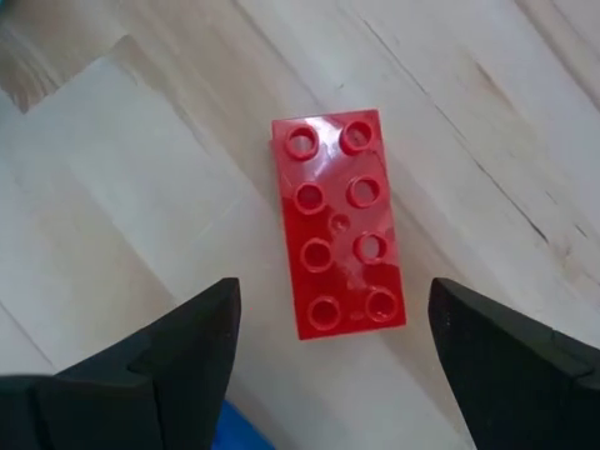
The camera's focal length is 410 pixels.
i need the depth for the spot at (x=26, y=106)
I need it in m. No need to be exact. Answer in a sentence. Seen from the camera, the spot at (x=26, y=106) lies at a depth of 0.13 metres.
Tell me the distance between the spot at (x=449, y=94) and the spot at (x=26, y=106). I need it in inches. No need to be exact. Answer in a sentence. Measured point to point, the spot at (x=449, y=94) and the spot at (x=26, y=106) are 6 inches apart.
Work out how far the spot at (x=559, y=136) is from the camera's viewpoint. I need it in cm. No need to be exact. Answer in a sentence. From the lens, the spot at (x=559, y=136) is about 14 centimetres away.
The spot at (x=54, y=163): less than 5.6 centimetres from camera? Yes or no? no
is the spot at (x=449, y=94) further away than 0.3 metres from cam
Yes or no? no
